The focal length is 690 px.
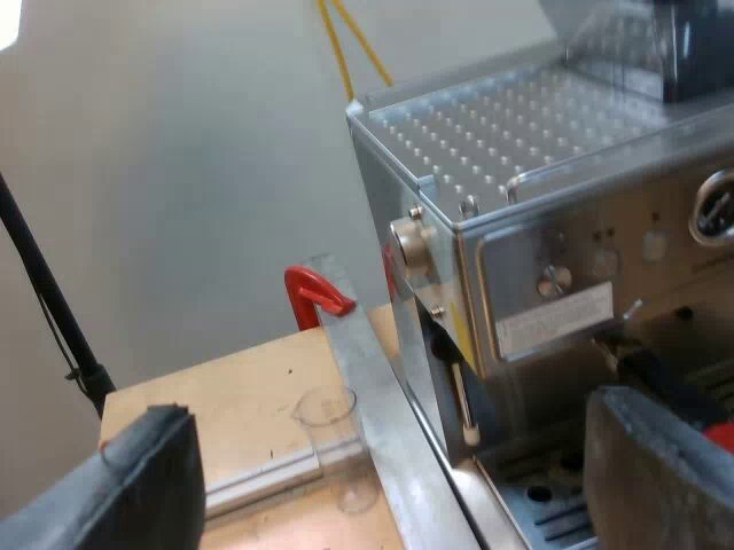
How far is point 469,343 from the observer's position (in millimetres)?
390

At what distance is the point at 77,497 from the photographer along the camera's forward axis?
85 mm

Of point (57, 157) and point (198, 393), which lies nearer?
point (198, 393)

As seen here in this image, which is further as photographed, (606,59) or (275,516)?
(275,516)

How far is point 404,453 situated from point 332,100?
704 millimetres

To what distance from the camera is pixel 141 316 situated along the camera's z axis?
1.21 meters

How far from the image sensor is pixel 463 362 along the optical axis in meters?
0.52

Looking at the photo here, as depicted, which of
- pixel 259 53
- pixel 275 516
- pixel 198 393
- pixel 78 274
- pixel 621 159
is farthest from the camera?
pixel 78 274

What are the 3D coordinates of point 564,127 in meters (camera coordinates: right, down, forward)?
(0.115, -0.101, 0.425)

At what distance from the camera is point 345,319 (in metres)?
0.79

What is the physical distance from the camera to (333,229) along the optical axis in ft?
4.00

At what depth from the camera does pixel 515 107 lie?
47.2 cm

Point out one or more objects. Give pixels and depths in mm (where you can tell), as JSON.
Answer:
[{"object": "clear measuring glass", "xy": [333, 426]}, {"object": "metal rail", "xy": [373, 390], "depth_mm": 674}, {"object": "red clamp", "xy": [315, 292], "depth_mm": 819}, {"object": "bean hopper", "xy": [688, 46], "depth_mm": 407}, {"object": "dark handle", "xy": [648, 369]}, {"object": "black stand pole", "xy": [46, 298], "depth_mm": 977}]

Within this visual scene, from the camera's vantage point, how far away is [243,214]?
3.854 ft

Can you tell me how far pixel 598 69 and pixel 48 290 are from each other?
79.3 centimetres

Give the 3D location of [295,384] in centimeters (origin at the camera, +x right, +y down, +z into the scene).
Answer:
(-9.2, 10.4, 79.1)

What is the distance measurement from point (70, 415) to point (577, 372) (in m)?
1.00

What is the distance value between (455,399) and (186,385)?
415 mm
